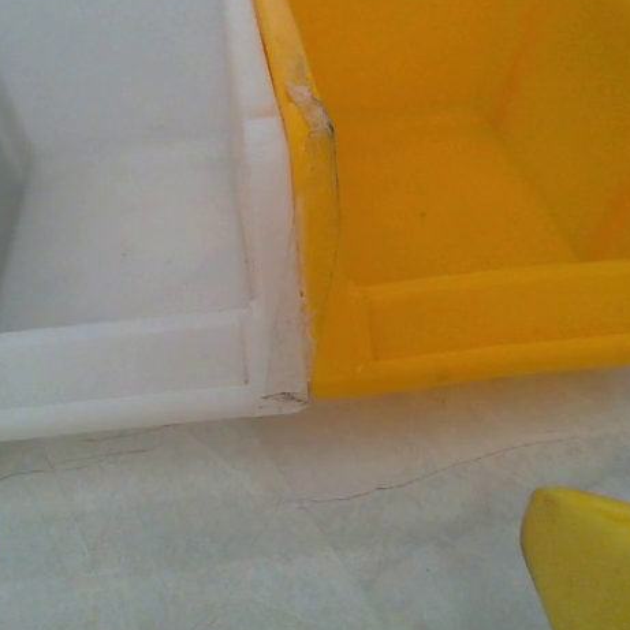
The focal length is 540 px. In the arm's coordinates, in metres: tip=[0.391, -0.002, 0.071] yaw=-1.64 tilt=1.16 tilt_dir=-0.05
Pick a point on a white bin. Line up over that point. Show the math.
White bin: pixel (74, 362)
Where the gripper would land: (267, 601)
Offset right in the image ≈ -0.046 m
Offset up in the image ≈ 0.047 m
Image right, in the arm's axes = (cos(yaw), sin(yaw)) = (cos(-1.64), sin(-1.64)) = (-0.069, -0.998)
Image up, in the arm's axes = (-sin(yaw), cos(yaw)) = (0.998, -0.069)
Move = offset right × image right + offset up × image up = -0.046 × (-0.069, -0.998) + 0.047 × (0.998, -0.069) = (0.050, 0.043) m
Target = tip + move = (0.391, -0.002) + (0.050, 0.043) = (0.441, 0.041) m
Length of the move = √(0.050² + 0.043²) = 0.066 m
Lined up before moving (within 0.02 m)? 0.066 ≥ 0.02, so no
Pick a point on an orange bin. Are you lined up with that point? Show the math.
Orange bin: pixel (496, 316)
Where the gripper would land: (267, 601)
Offset right in the image ≈ 0.061 m
Offset up in the image ≈ 0.053 m
Image right, in the arm's axes = (cos(yaw), sin(yaw)) = (cos(-1.64), sin(-1.64)) = (-0.069, -0.998)
Image up, in the arm's axes = (-sin(yaw), cos(yaw)) = (0.998, -0.069)
Move = offset right × image right + offset up × image up = 0.061 × (-0.069, -0.998) + 0.053 × (0.998, -0.069) = (0.049, -0.065) m
Target = tip + move = (0.391, -0.002) + (0.049, -0.065) = (0.440, -0.067) m
Length of the move = √(0.049² + (-0.065)²) = 0.081 m
Lined up (within 0.02 m)? 0.081 ≥ 0.02, so no
